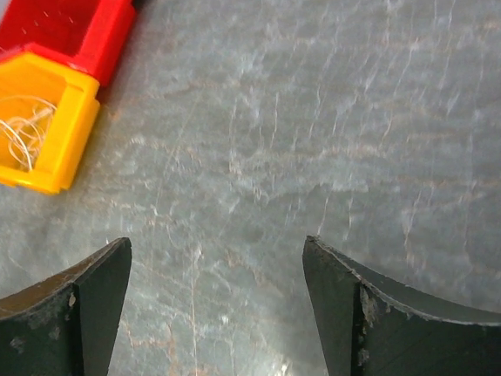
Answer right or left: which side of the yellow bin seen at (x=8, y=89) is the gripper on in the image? Right
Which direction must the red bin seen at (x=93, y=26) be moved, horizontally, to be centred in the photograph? Right
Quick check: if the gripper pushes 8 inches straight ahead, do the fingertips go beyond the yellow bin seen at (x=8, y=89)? No
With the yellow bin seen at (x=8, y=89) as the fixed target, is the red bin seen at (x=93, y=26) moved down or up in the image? Down
